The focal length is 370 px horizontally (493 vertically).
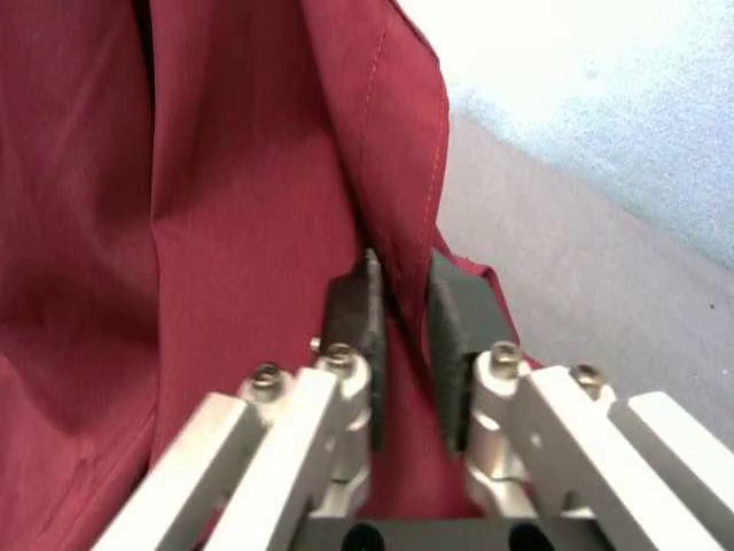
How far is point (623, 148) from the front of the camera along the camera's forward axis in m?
0.364

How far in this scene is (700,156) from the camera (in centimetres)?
32.8

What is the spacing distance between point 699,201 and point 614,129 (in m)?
0.087

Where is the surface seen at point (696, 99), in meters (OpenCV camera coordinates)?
(0.285, -0.115, 0.318)

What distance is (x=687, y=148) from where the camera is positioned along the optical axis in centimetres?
33.2

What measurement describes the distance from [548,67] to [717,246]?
7.83 inches

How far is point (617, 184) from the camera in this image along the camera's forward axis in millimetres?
378

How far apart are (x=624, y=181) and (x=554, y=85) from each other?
101mm

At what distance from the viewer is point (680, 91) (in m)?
0.323

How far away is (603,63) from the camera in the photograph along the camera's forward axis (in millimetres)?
353

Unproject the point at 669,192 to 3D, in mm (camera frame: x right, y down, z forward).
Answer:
(290, -61, 352)

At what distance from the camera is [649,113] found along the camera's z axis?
0.342 metres

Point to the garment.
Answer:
(229,172)

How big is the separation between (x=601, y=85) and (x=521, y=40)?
3.42 inches

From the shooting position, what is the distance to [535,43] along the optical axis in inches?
15.18

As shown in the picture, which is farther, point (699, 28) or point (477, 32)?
point (477, 32)
